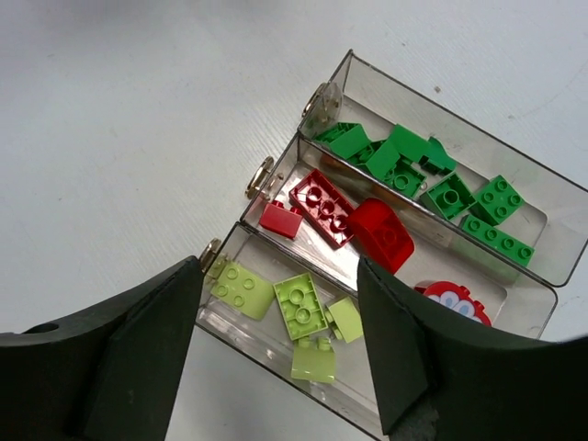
### In this image, is the lime studded brick @ column 300, row 308 narrower than 1.5 cm? Answer yes or no.
No.

### real length of the lime studded brick @ column 300, row 308? Answer in a sentence.
That's around 4.7 cm.

### What's the depth to the lime studded brick @ column 300, row 308? Tell me briefly.
29.0 cm from the camera.

